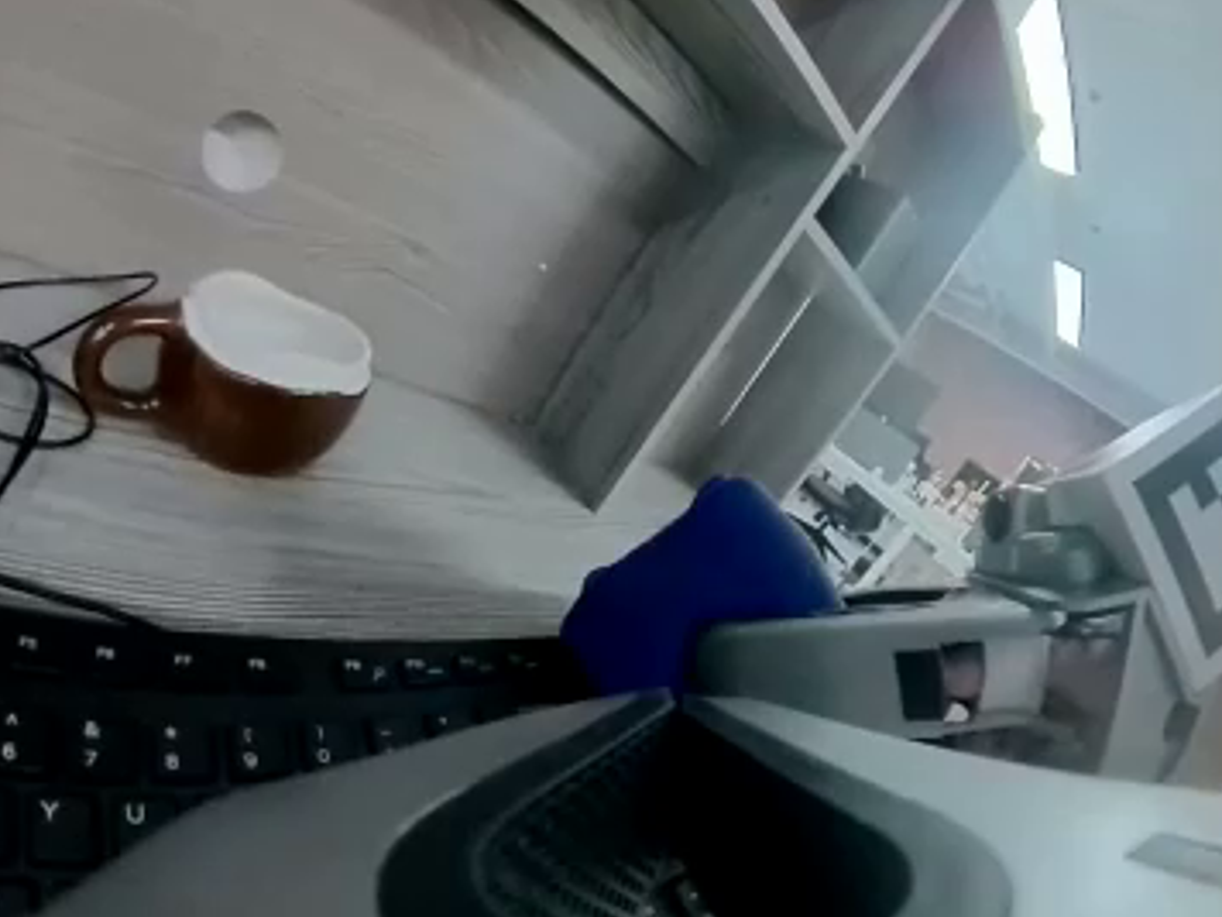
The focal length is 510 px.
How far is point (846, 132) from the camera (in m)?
0.32
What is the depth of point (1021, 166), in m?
0.48
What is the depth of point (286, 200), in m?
0.27
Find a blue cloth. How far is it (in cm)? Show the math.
Pixel: (725, 561)
Edge pixels: (571, 646), (798, 532)
Span in pixels = √((798 − 571)² + (646 − 532)²) = 254 px
Actual span ≈ 9.2 cm
Distance from the camera = focal length × actual span / span in pixels = 510 × 9.2 / 254 = 18.5 cm
